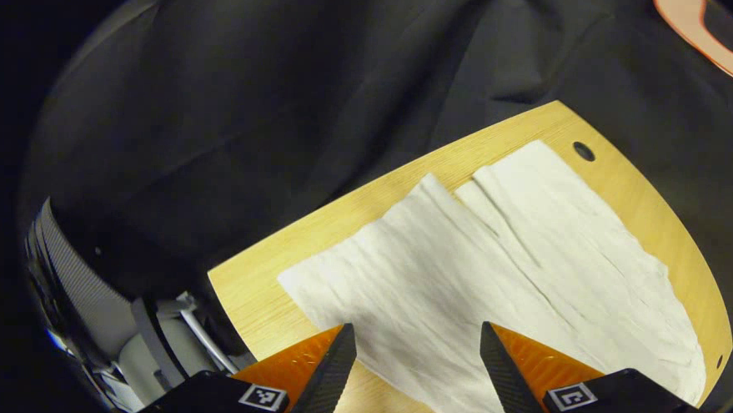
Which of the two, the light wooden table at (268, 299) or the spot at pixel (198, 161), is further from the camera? The spot at pixel (198, 161) is further.
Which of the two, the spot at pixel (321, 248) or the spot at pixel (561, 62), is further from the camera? The spot at pixel (561, 62) is further.
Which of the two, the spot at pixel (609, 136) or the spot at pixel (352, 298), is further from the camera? The spot at pixel (609, 136) is further.
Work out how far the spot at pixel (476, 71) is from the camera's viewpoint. That's 0.530 meters.
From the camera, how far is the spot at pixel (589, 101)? It's about 0.405 meters away.
